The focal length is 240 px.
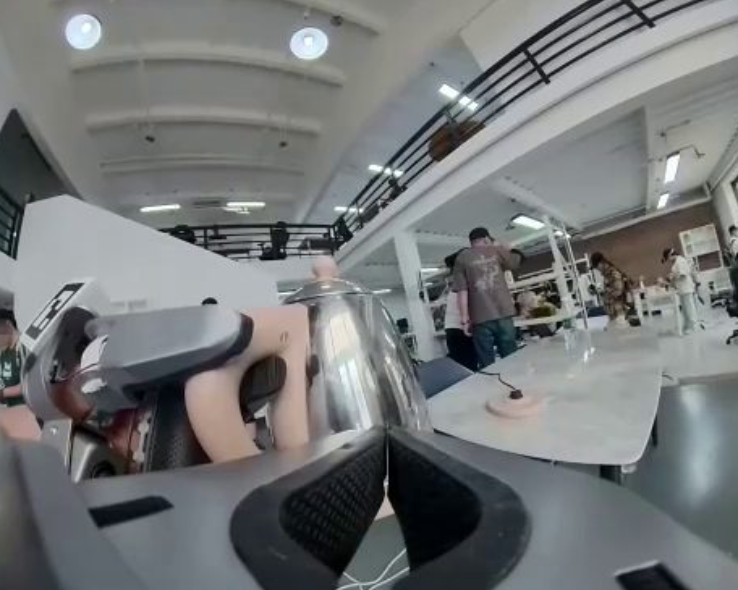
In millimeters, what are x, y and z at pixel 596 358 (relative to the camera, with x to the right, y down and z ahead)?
(845, 228, 680)

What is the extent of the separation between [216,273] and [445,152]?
3481mm

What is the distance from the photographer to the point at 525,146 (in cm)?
194.0

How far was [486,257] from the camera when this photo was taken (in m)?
1.948

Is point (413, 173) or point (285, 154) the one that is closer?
point (413, 173)

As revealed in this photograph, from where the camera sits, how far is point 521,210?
12.453ft

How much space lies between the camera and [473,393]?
728 mm

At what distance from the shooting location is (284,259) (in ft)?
18.435

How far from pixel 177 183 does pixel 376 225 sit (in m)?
6.292

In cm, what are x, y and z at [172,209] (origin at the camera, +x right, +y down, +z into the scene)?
(-618.5, -273.3, 641.8)

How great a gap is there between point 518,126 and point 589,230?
476.9cm

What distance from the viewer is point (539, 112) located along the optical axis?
1706mm

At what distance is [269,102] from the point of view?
4627 mm

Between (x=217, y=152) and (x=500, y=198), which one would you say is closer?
(x=500, y=198)

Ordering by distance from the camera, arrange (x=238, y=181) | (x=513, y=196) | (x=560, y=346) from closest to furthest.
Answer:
(x=560, y=346) → (x=513, y=196) → (x=238, y=181)

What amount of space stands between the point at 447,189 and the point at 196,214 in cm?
786.7

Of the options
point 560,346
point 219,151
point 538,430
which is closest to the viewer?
point 538,430

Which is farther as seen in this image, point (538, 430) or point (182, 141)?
point (182, 141)

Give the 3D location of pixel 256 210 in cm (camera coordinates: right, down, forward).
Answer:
(-374.3, -280.6, 761.1)

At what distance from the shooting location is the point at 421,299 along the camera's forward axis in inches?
142.67

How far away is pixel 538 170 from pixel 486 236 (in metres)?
1.766

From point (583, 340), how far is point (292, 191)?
8.441 meters

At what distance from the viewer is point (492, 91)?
2376 mm
